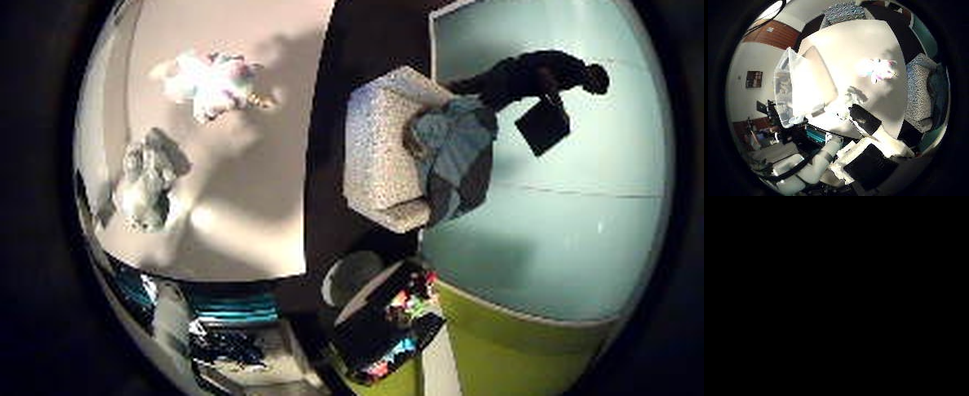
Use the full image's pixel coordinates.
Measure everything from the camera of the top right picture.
Q1. need distance the white plush toy near x=879, y=69 to the point at x=830, y=91
Measure in millimeters. Digits only.
A1. 255

Q2. Camera-to-point at x=838, y=132 range in millimeters? Digits only.
A2. 331

Q3. What depth does the camera see the point at x=882, y=87 at in millimeters? Digits only.
A3. 236

Q4. farther from camera: the point at x=814, y=134 or the white plush toy near x=879, y=69?
A4. point at x=814, y=134

Q5. I want the one farther from the camera, the point at x=830, y=91 or the point at x=855, y=83.
A5. point at x=830, y=91

Q6. please estimate depth for the point at x=862, y=97
Measure in millimeters. Digits only.
A6. 274

